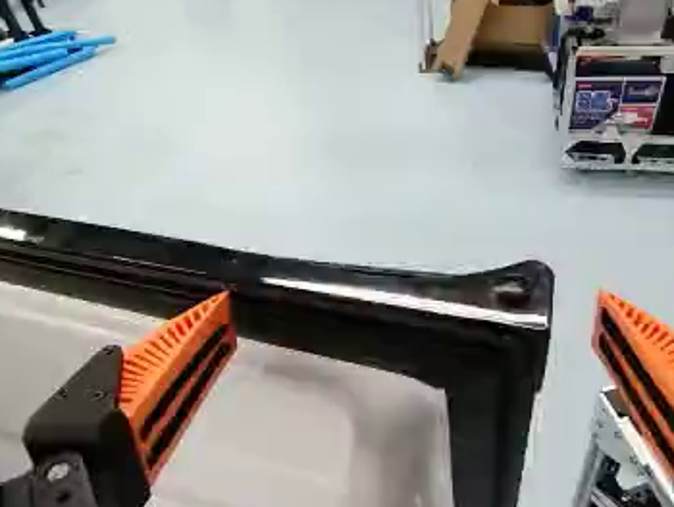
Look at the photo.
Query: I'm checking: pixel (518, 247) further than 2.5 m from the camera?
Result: no
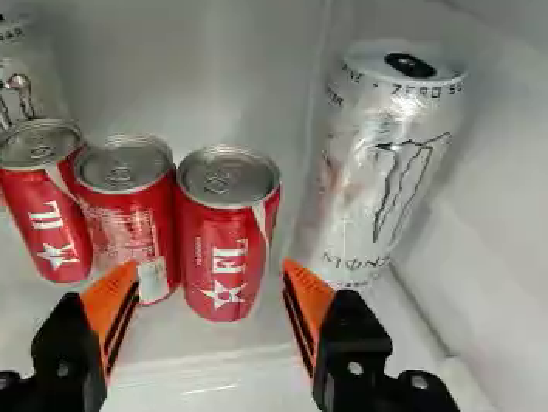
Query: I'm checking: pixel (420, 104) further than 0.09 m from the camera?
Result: yes
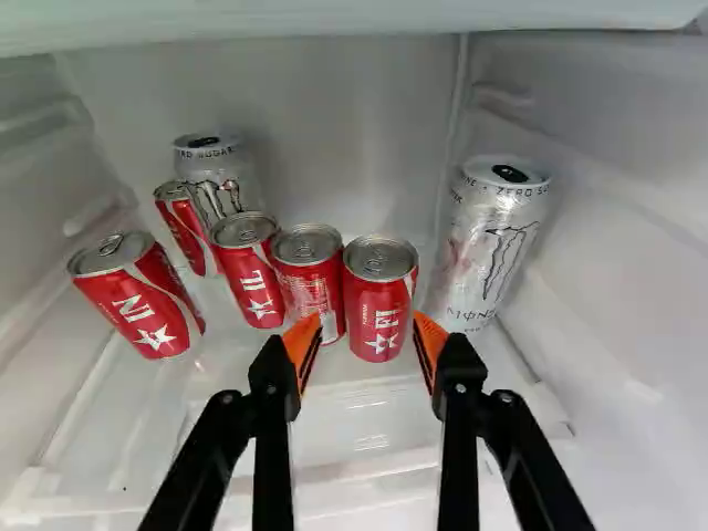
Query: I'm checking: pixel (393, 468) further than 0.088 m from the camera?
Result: yes
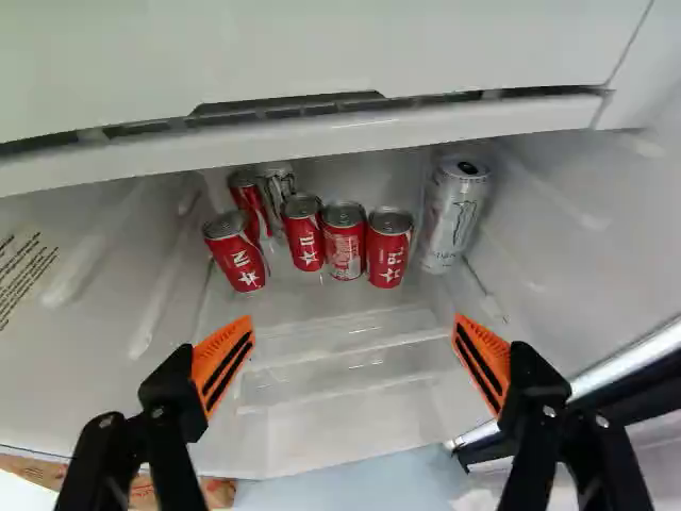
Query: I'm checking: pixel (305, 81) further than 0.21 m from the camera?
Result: no
